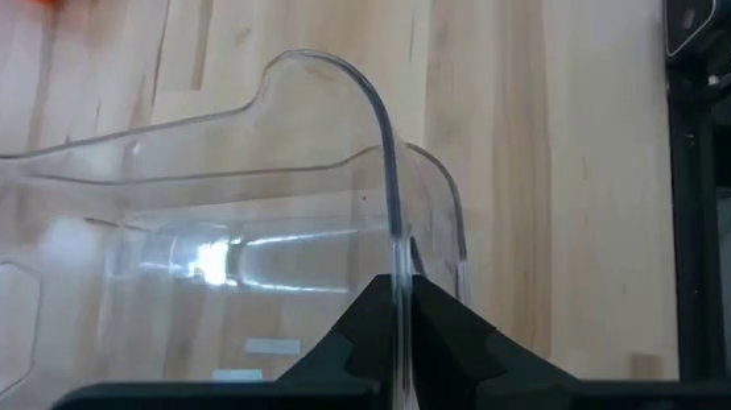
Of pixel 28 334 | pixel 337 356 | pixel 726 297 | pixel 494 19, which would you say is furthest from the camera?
pixel 28 334

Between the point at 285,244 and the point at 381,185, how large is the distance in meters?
0.079

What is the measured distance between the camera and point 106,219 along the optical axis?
1.117 ft

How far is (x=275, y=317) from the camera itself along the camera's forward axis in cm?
29.0

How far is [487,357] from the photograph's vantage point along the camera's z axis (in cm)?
6.4

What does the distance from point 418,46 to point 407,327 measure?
25.1cm

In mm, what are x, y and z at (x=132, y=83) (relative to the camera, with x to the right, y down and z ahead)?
(-196, -102, 359)

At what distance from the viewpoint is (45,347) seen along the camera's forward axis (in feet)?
1.095

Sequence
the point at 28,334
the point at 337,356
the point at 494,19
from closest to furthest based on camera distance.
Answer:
the point at 337,356 < the point at 494,19 < the point at 28,334

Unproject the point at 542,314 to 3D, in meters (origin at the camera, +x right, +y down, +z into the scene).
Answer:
(0.105, 0.065, 0.250)

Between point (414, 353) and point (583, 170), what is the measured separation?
215 mm

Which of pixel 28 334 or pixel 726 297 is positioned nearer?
pixel 726 297

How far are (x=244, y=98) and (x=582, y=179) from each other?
0.799ft

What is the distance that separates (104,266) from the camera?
333mm

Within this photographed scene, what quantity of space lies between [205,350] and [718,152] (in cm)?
34.5

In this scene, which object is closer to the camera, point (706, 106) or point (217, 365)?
point (706, 106)

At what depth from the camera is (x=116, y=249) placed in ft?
1.093

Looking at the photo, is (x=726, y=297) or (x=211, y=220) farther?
(x=211, y=220)

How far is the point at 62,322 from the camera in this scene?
334 millimetres

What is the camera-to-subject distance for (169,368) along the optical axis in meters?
0.302

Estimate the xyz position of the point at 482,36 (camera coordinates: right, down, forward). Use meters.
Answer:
(0.078, -0.113, 0.290)

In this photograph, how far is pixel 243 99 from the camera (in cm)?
32.9

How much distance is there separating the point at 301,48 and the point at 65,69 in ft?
0.752
